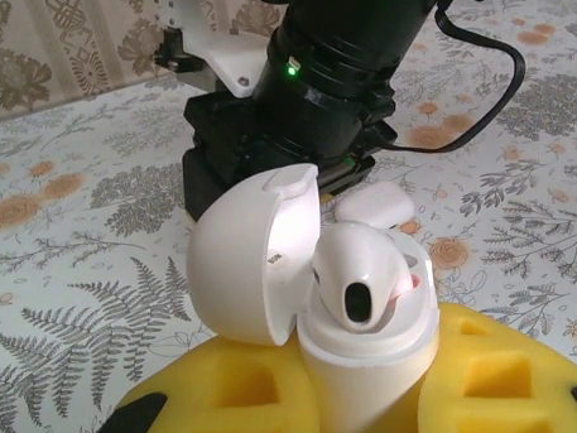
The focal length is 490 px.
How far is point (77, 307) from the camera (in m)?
0.329
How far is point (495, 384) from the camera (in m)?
0.070
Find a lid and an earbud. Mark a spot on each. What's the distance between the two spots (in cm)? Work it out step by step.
Lid: pixel (251, 244), depth ≈ 6.4 cm
Earbud: pixel (361, 269), depth ≈ 6.4 cm
Offset across the image ≈ 1.5 cm
Depth offset = 6.4 - 6.4 = 0.0 cm
Distance = sqrt(offset across the image^2 + depth offset^2) = sqrt(1.5^2 + 0.0^2) = 1.5 cm
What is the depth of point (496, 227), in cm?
38.7
